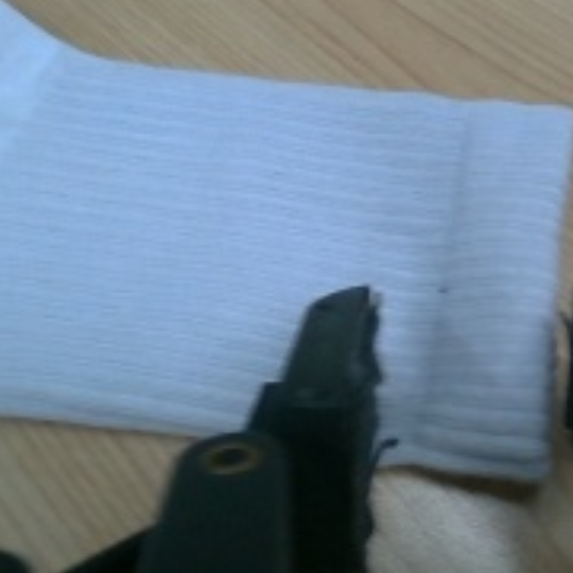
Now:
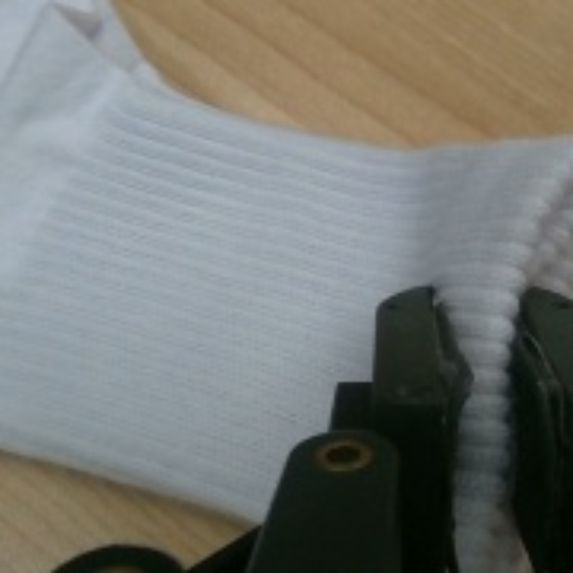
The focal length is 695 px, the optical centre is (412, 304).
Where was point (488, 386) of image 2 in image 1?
moved
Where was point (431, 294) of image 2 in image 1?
moved
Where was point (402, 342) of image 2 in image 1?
on the gripper
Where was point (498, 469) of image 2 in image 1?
moved
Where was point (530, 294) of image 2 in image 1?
on the gripper
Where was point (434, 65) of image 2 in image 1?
out of view
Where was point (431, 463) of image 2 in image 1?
on the gripper
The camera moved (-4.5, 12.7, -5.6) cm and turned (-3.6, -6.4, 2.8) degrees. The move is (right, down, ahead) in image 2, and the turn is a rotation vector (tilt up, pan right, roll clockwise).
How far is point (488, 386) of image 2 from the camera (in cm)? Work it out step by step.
In image 1: it moved, so can't triangulate
Depth by eye ≈ 9.3 cm
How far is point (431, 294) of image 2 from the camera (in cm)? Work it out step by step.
In image 1: it moved, so can't triangulate
Depth by eye ≈ 10.6 cm
